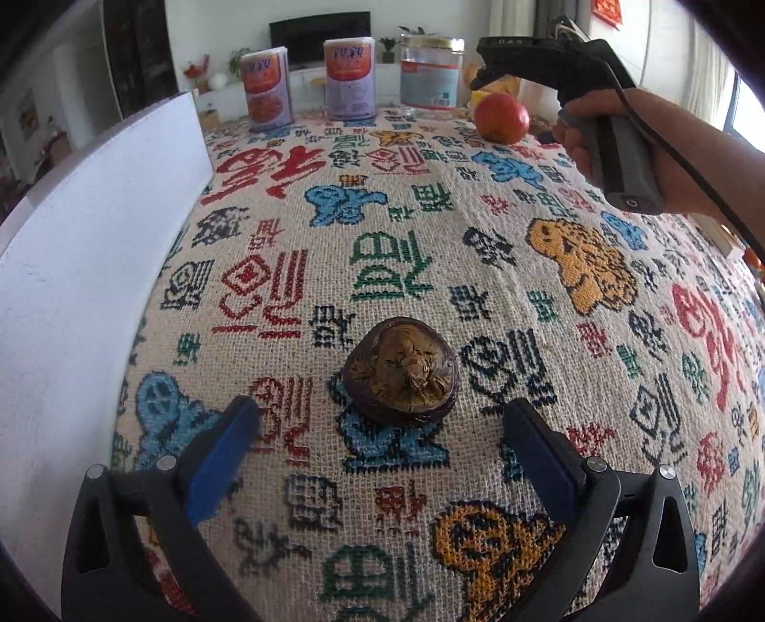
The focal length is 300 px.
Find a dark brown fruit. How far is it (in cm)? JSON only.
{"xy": [402, 372], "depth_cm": 9.4}
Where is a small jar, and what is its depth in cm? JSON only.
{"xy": [429, 95], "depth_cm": 30.9}
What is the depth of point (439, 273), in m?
0.158
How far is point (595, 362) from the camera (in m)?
0.122
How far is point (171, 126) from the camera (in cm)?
15.2
